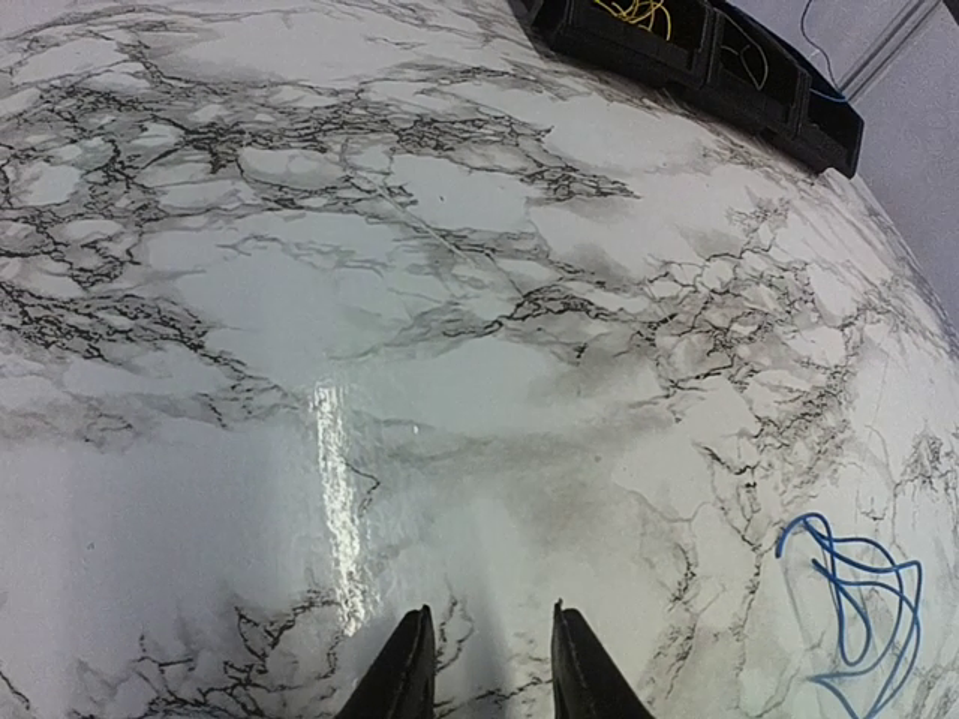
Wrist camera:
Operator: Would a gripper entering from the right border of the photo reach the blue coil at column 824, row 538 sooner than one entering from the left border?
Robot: yes
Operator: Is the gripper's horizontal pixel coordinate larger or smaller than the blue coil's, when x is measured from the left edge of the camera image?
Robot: smaller
